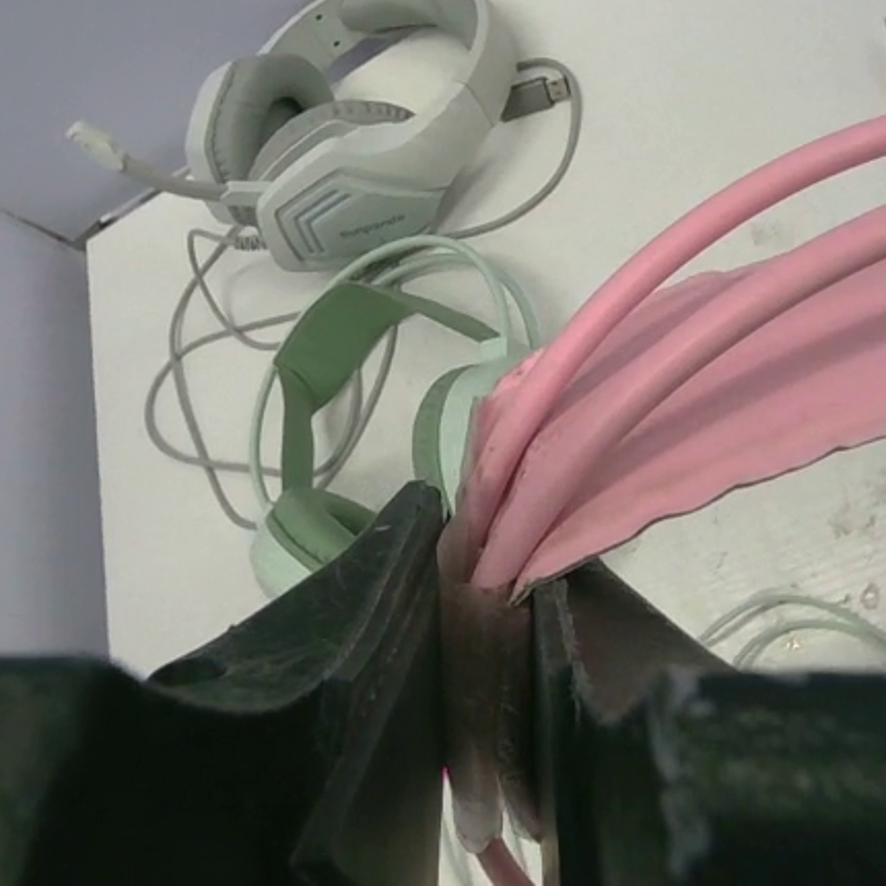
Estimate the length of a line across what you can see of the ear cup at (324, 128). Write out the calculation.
Physical size ≈ 8.0 cm
Edge pixels: (254, 160), (384, 103)
Size in the image = √((384 - 254)² + (160 - 103)²) = 142 px
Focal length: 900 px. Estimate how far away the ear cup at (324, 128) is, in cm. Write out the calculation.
Depth = focal length × physical size / size in the image = 900 × 8.0 / 142 = 50.7 cm
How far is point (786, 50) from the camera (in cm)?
47.2
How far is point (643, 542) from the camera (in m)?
0.436
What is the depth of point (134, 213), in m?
0.699
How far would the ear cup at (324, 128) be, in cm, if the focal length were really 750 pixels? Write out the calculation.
Depth = focal length × physical size / size in the image = 750 × 8.0 / 142 = 42.3 cm
